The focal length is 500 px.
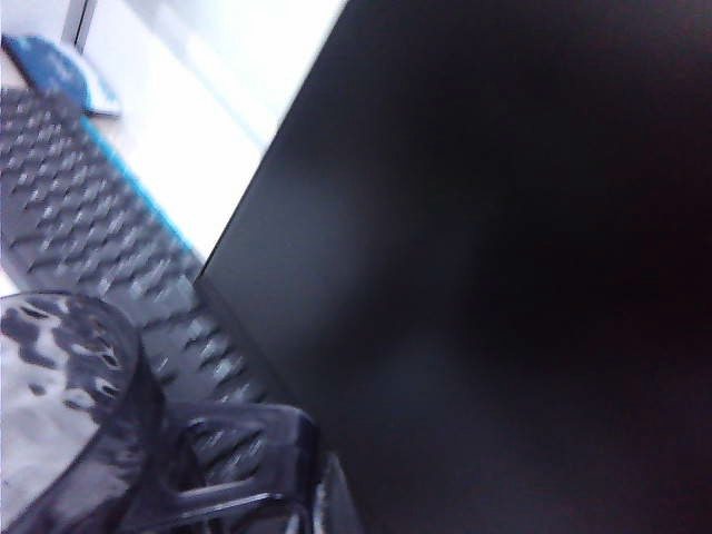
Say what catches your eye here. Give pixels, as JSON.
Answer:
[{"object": "black cup", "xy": [67, 412]}]

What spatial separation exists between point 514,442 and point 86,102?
0.615 m

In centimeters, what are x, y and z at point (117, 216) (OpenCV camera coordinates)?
(-20.4, -4.1, 42.3)

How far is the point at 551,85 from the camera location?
17.9 cm

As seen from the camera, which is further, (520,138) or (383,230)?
(383,230)

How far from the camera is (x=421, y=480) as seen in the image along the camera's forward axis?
0.248 meters

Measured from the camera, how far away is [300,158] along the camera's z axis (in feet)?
0.844

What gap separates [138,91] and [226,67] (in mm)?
152

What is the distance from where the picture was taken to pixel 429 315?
0.748 feet

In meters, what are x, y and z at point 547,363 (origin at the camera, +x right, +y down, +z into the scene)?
(0.073, 0.038, 0.200)

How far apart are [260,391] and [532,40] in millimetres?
293

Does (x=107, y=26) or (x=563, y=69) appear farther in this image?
(x=107, y=26)

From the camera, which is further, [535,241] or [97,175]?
[97,175]

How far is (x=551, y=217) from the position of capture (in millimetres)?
188

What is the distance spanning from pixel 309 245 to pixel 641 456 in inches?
6.75

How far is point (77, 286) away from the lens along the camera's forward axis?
0.356 m

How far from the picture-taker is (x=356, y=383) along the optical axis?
10.33 inches

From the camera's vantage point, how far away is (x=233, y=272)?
0.307m
